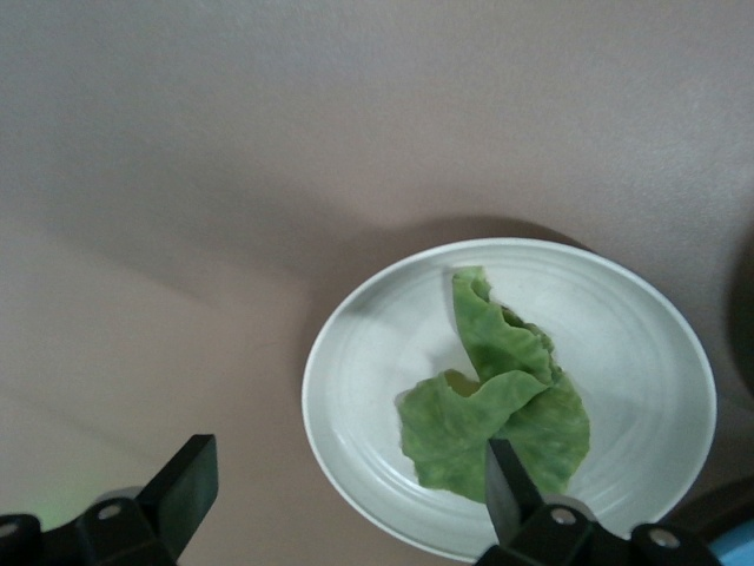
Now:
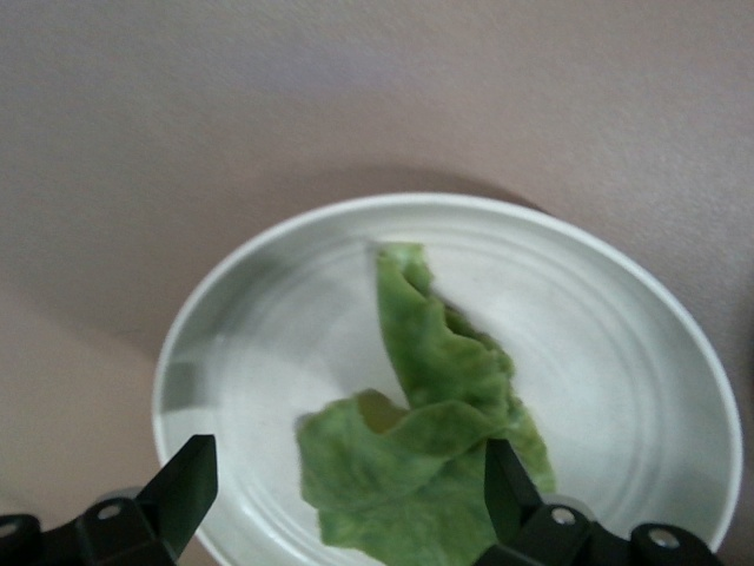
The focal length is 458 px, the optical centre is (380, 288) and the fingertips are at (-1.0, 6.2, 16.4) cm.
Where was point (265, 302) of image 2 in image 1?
[372, 315]
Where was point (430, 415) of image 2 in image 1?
[499, 382]
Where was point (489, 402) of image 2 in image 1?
[538, 370]
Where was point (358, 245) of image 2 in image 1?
[437, 271]
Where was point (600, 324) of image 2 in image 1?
[612, 310]
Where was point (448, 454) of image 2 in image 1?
[512, 408]
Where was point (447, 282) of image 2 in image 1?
[500, 289]
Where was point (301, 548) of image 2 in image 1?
[404, 492]
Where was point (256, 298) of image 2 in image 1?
[366, 314]
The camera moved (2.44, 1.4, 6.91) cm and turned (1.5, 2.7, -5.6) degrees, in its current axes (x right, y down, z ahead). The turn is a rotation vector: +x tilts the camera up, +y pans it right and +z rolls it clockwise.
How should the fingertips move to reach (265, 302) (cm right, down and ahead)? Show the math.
Same point in image 1: (372, 315)
Lens distortion: small
Corrected for the turn = (372, 315) rotated by (-1.5, -2.7, 5.6) degrees = (347, 325)
Shift in x = 347 - 265 = 82 px
Pixels from centre = 347 - 380 = -33 px
Depth = (focal length · move right - pixels from centre · move ahead) / shift = (458 · 2.44 - (-33) · 6.91) / 82 = (1117.52 - (-228.03)) / 82 = 1345.55 / 82 = 16.4 cm
Right of the camera = (x - centre x) · depth / focal length = (265 - 380) · 16.4 / 458 = -4.1 cm
Down from the camera = (y - centre y) · depth / focal length = (302 - 288) · 16.4 / 458 = 0.5 cm
From the fingertips = (right, down, depth) - fingertips = (-4.1, 0.5, 16.4) - (-1.0, 6.2, 16.4) = (-3.1, -5.7, 0.0) cm
Between the fingers? no
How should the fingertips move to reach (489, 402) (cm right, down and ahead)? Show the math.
Same point in image 1: (538, 370)
Lens distortion: small
Corrected for the turn = (538, 370) rotated by (-1.5, -2.7, 5.6) degrees = (506, 395)
Shift in x = 506 - 489 = 17 px
Pixels from centre = 506 - 380 = 126 px
Depth = (focal length · move right - pixels from centre · move ahead) / shift = (458 · 2.44 - 126 · 6.91) / 17 = (1117.52 - 870.66) / 17 = 246.86 / 17 = 14.5 cm
Right of the camera = (x - centre x) · depth / focal length = (489 - 380) · 14.5 / 458 = 3.5 cm
Down from the camera = (y - centre y) · depth / focal length = (402 - 288) · 14.5 / 458 = 3.6 cm
From the fingertips = (right, down, depth) - fingertips = (3.5, 3.6, 14.5) - (-1.0, 6.2, 16.4) = (4.5, -2.6, -1.9) cm
Between the fingers? no
